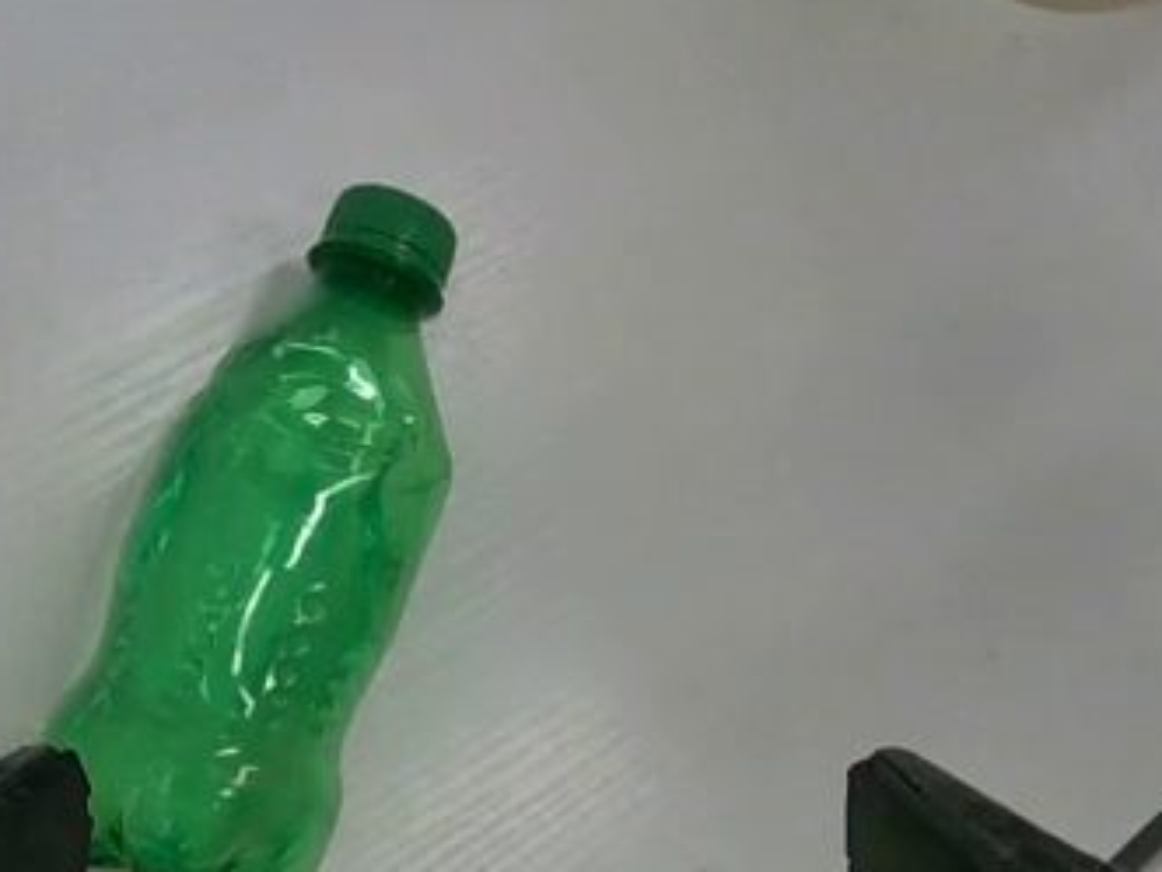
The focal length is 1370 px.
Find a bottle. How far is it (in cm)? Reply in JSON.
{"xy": [274, 548], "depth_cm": 27.2}
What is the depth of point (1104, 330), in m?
0.45
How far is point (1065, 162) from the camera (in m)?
0.45
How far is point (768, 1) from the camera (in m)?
0.40
